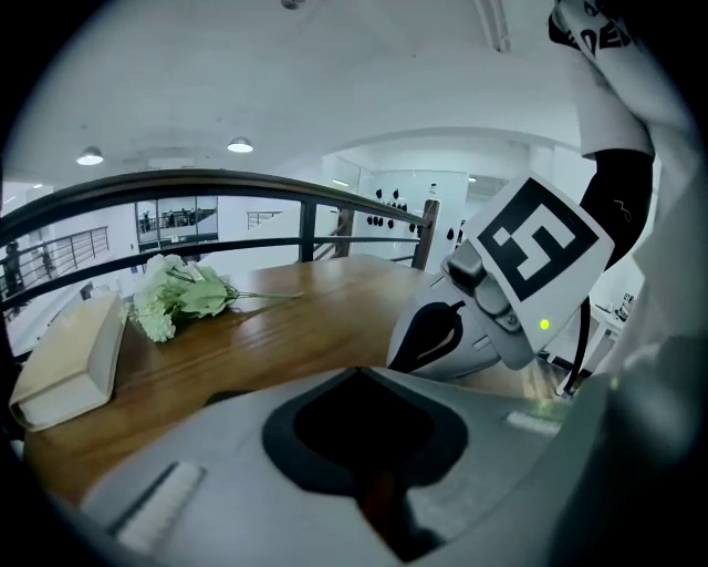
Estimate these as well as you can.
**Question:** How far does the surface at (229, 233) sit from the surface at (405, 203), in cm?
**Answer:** The distance from the surface at (405, 203) to the surface at (229, 233) is 542.2 centimetres.

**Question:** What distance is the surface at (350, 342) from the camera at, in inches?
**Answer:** The surface at (350, 342) is at a depth of 8.6 inches.

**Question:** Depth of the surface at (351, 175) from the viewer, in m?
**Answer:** From where the picture was taken, the surface at (351, 175) is about 3.760 metres away.

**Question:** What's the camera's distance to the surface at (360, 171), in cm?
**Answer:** The distance from the camera to the surface at (360, 171) is 384.0 centimetres.

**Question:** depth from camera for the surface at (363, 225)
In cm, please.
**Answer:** The surface at (363, 225) appears at a camera distance of 437.0 centimetres.

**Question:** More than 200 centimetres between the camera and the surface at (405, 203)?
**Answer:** yes

